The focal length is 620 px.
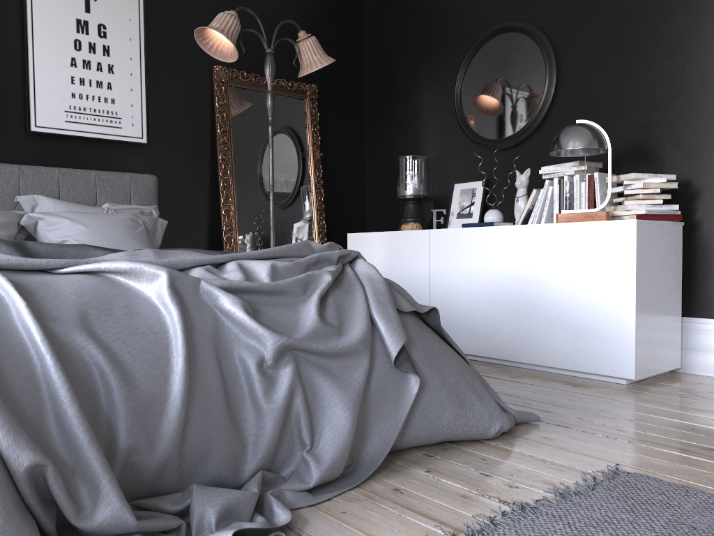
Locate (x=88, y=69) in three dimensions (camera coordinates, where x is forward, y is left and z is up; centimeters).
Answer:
(420, 182, 143)

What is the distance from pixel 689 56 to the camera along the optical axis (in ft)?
11.8

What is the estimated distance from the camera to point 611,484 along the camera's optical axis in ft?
6.22

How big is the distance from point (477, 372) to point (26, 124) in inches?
130

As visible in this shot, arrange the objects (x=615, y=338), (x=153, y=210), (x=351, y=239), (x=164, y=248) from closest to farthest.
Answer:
(x=615, y=338)
(x=153, y=210)
(x=164, y=248)
(x=351, y=239)

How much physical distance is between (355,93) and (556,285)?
303 cm

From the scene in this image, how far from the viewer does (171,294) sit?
1.85m

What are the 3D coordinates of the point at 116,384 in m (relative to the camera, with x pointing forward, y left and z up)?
(1.62, 0.63, -0.27)

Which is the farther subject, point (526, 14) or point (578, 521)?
point (526, 14)

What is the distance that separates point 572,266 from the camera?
3497 mm

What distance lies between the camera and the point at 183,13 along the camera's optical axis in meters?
4.66

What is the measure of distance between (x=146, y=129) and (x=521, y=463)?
357cm

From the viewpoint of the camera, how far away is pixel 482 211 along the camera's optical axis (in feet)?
15.4

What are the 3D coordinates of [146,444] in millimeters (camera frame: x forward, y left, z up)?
(1610, 547, -426)

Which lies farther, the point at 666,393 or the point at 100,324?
the point at 666,393

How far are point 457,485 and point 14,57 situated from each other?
383 cm

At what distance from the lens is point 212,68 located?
15.8 feet

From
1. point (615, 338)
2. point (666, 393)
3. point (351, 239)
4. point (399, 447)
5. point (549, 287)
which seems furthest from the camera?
point (351, 239)

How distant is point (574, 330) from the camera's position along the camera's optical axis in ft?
11.5

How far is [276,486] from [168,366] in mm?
484

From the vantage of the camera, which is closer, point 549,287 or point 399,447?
point 399,447

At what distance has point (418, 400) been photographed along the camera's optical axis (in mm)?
2221

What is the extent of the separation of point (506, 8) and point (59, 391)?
423 centimetres
